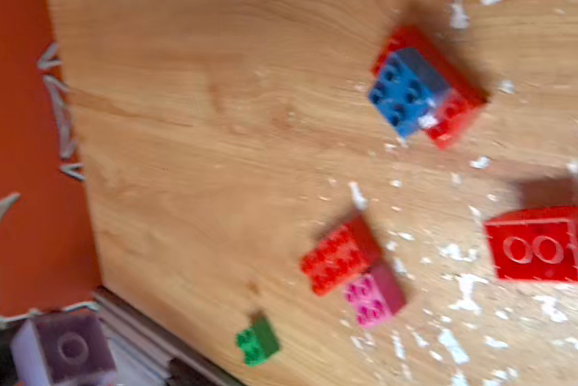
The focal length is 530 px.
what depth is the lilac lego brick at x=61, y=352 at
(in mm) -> 236 mm
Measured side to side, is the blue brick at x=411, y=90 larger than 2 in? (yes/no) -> no
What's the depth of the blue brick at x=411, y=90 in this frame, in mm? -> 274 mm
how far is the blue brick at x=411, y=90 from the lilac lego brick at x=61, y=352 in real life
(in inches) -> 7.9 in
